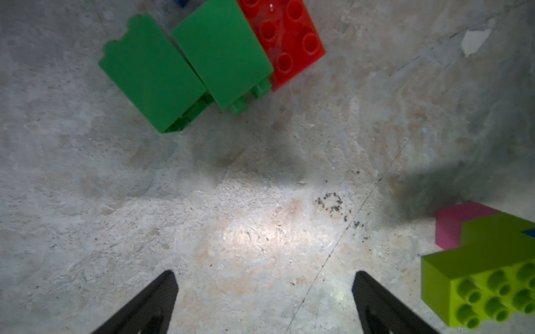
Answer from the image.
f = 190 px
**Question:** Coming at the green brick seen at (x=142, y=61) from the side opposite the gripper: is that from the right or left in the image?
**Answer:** left

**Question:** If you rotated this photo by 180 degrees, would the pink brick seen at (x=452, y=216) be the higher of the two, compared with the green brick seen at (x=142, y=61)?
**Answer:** yes

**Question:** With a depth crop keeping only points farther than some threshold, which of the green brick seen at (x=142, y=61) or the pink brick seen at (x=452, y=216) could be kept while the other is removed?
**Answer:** the pink brick

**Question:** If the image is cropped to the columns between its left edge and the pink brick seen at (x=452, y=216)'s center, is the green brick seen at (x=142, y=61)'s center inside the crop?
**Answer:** yes

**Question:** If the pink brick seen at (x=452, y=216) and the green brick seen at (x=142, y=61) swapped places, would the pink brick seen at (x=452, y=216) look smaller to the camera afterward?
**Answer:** no

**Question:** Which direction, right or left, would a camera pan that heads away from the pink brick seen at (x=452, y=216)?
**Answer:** left

